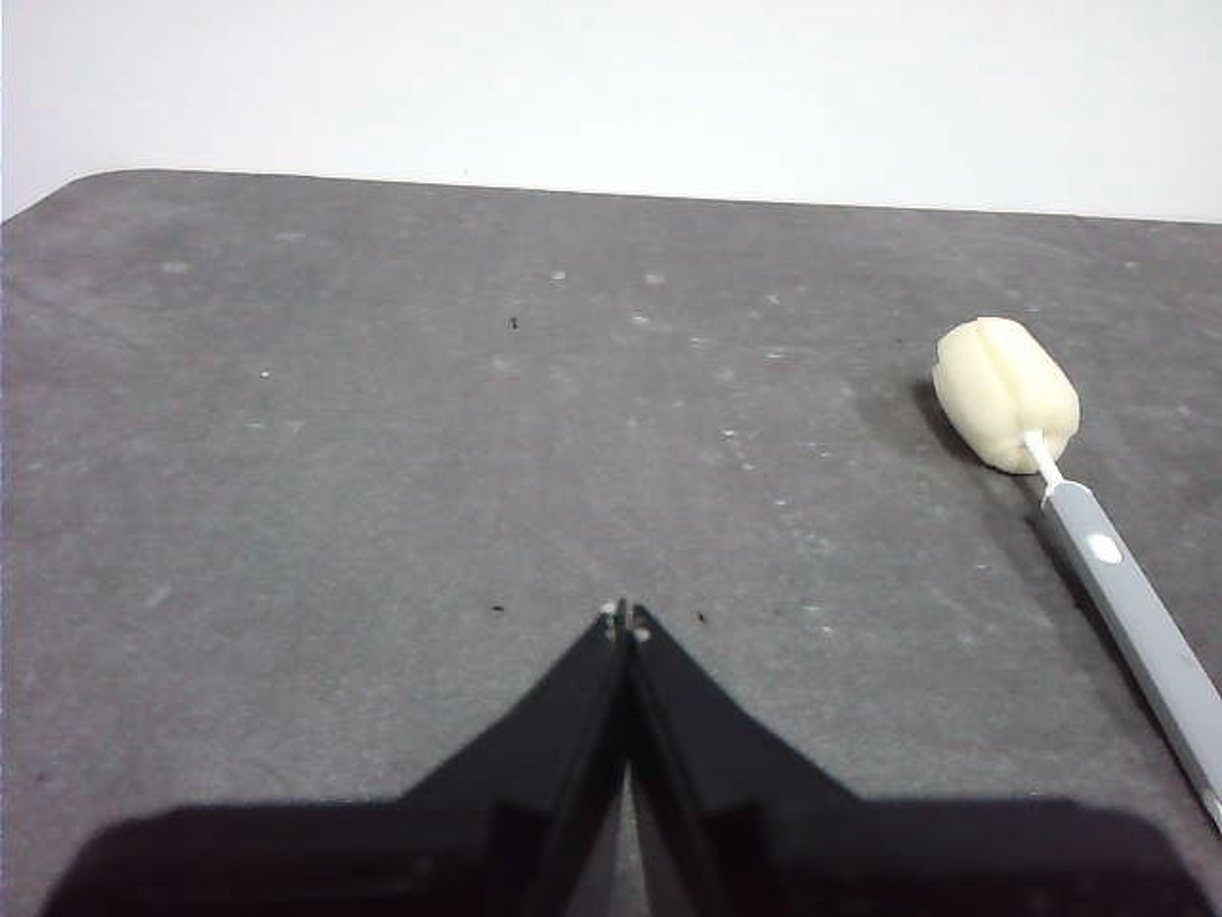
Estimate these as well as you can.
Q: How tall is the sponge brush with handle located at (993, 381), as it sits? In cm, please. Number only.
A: 5.2
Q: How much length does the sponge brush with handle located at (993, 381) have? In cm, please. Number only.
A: 8.1
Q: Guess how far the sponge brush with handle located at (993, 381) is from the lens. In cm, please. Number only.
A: 40.3
